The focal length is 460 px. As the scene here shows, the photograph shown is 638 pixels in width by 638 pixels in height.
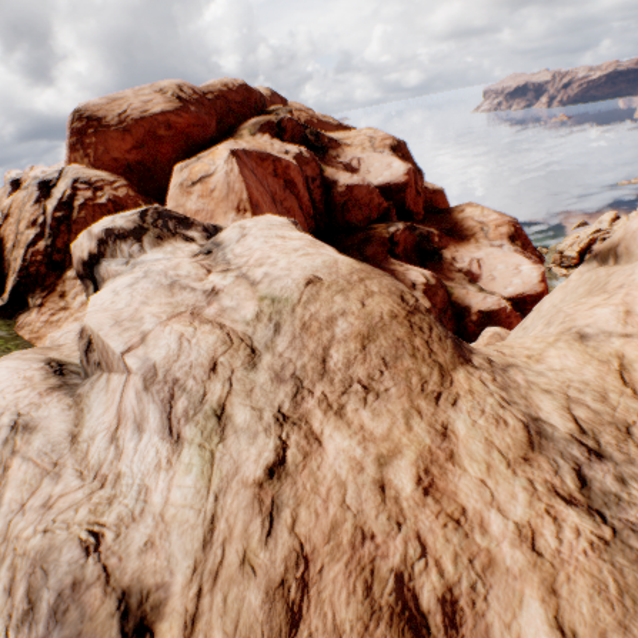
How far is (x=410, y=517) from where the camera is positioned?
137 centimetres

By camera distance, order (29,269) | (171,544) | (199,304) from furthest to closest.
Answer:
(29,269) → (199,304) → (171,544)

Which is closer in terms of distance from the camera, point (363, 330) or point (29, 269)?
point (363, 330)

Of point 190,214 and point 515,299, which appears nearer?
point 190,214

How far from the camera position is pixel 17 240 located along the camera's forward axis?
34.7 m

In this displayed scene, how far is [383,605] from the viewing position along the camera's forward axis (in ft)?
3.90

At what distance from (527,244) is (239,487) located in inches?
1898

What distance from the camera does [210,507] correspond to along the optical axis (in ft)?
4.88

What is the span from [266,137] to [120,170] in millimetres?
13322

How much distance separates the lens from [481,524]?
4.52ft

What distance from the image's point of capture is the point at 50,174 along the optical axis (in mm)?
35593

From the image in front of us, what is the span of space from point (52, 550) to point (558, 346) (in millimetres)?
2390

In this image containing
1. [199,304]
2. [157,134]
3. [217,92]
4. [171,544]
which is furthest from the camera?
[217,92]

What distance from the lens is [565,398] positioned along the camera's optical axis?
190 centimetres

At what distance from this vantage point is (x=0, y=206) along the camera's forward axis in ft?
152

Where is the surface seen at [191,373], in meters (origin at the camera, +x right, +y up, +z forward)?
(-0.52, -0.22, 1.84)

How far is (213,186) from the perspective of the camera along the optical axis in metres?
28.8

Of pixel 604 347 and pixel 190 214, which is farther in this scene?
pixel 190 214

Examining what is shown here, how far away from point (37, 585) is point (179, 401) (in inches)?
28.3

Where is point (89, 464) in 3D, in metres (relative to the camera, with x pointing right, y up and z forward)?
(-0.93, -0.59, 1.79)

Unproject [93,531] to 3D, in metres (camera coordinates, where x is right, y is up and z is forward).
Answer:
(-0.76, -0.71, 1.49)

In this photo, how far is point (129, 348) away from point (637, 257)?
10.8 feet

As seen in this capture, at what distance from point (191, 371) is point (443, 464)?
1017 mm
